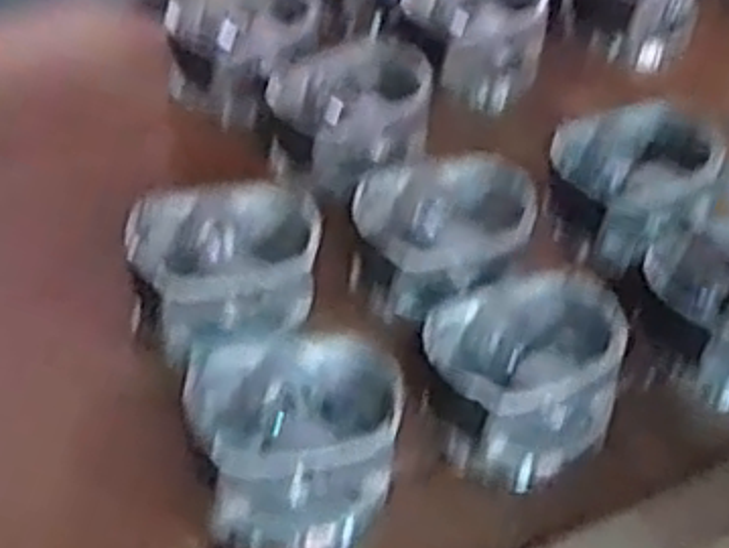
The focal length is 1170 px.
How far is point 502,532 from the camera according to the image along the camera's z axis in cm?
44.5

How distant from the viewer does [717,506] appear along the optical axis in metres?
0.412

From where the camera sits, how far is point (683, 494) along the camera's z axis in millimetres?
413

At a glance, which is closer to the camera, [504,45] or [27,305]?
[27,305]

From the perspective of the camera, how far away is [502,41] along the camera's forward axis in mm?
607

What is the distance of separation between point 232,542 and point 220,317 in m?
0.090

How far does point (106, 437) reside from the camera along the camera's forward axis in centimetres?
45.3

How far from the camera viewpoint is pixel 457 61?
1.974ft

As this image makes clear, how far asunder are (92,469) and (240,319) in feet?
0.269

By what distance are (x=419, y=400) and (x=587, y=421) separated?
68 mm

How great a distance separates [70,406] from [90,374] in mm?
18

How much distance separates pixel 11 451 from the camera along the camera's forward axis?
0.444 m

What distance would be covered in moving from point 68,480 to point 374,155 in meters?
0.209

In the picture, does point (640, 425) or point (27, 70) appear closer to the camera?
point (640, 425)

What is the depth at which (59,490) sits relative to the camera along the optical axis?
43.7 centimetres

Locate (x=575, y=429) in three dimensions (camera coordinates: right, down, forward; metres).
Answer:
(0.084, 0.062, 0.466)

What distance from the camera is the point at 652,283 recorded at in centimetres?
47.6

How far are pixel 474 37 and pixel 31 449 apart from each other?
30.8 cm

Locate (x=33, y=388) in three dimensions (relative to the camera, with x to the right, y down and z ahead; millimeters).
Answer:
(-128, 44, 464)

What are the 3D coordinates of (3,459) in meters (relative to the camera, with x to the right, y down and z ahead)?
(-0.133, 0.068, 0.441)

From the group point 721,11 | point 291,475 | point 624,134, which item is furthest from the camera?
point 721,11

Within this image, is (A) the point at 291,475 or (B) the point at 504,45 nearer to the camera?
(A) the point at 291,475

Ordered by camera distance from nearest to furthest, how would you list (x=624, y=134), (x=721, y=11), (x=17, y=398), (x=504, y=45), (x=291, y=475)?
1. (x=291, y=475)
2. (x=17, y=398)
3. (x=624, y=134)
4. (x=504, y=45)
5. (x=721, y=11)
